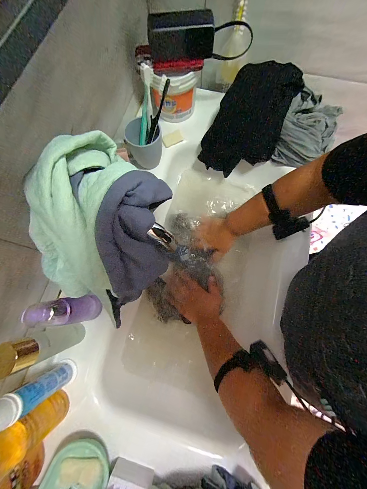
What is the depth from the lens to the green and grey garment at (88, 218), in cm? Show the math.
Edges: (32, 167), (164, 273)
Physical size across the view ≈ 19.6 cm
Apparent size = √((164 − 32)² + (273 − 167)²) = 169 px
Focal length ≈ 190 px
Distance from the camera = focal length × physical size / apparent size = 190 × 19.6 / 169 = 22.0 cm
